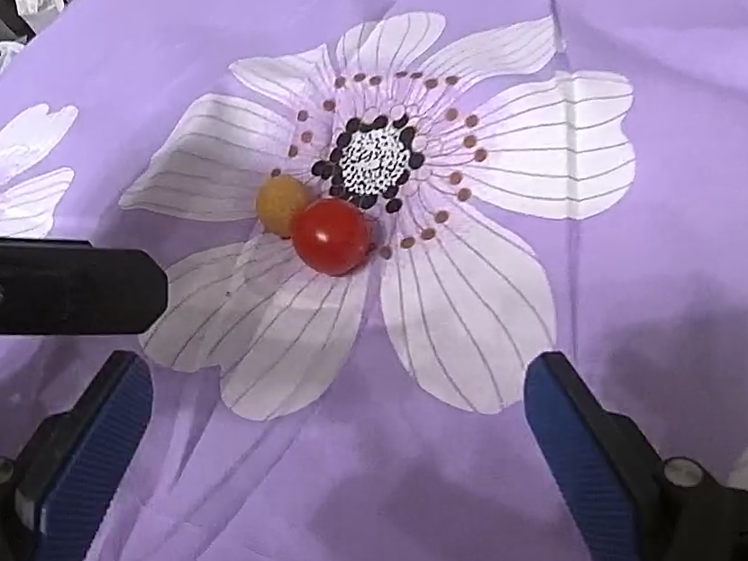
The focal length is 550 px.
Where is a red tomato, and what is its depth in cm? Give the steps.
Location: (329, 230)
Opposite edges: (309, 205), (355, 267)
Apparent span = sqrt((355 - 309)^2 + (267 - 205)^2) = 77 px
Actual span ≈ 3.2 cm
Distance = focal length * actual span / apparent span = 550 * 3.2 / 77 = 22.9 cm
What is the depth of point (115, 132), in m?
0.333
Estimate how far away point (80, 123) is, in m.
0.355
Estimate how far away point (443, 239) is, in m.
0.234
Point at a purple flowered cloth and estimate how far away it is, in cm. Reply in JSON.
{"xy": [634, 141], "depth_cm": 21.3}
